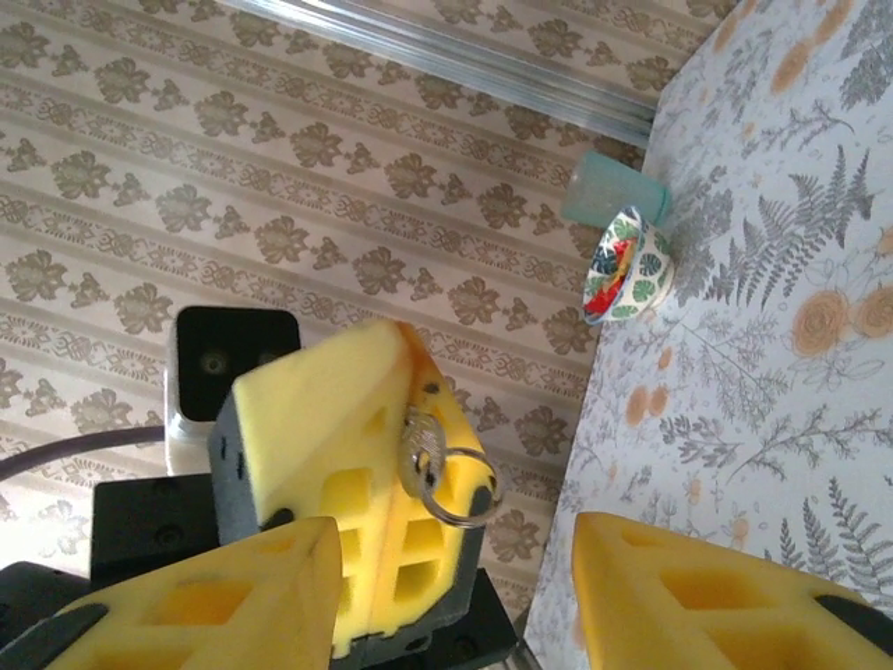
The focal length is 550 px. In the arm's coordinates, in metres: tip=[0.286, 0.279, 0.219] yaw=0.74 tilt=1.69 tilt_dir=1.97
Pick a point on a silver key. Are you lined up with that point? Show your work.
Silver key: at (420, 450)
Where the gripper would land if lowered vertically: (457, 542)
Error right in the image ≈ 0.012 m, after correcting for the viewing angle (in raw pixels, the point is left of the landing spot)
Error up in the image ≈ 0.007 m
Image right, in the arm's axes = (cos(yaw), sin(yaw)) = (cos(0.74), sin(0.74)) = (0.738, 0.674)
Image up, in the arm's axes = (-sin(yaw), cos(yaw)) = (-0.674, 0.738)
Move = error right × image right + error up × image up = 0.012 × (0.738, 0.674) + 0.007 × (-0.674, 0.738) = (0.004, 0.013) m
New position = tip + move = (0.286, 0.279) + (0.004, 0.013) = (0.290, 0.292) m
Distance to move = √(0.004² + 0.013²) = 0.014 m
Lined up (within 0.02 m)? 0.014 < 0.02, so yes
